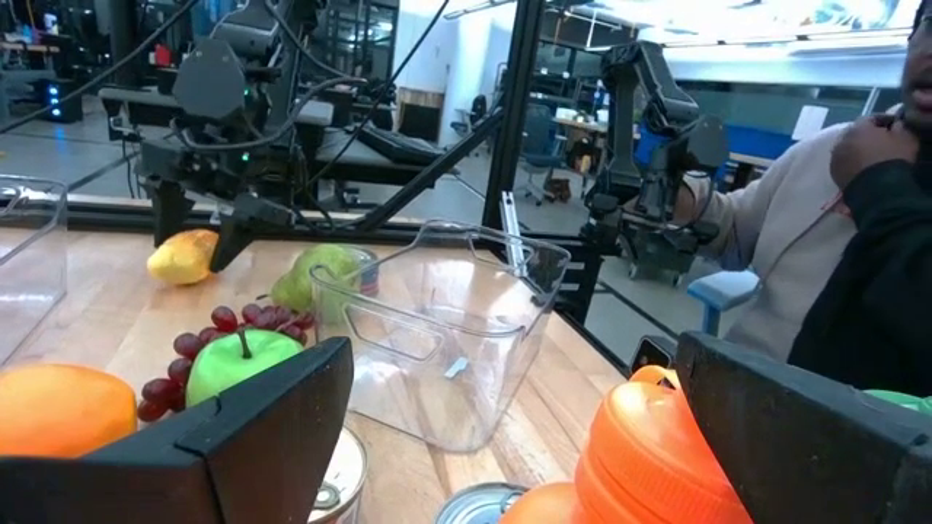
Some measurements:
If you stood behind the lens, would the orange seen at (66, 402) be on your right compared to the green apple seen at (248, 351)? No
In a horizontally flipped copy of this photo, which side of the green apple seen at (248, 351) would the orange seen at (66, 402) be on: right or left? Right
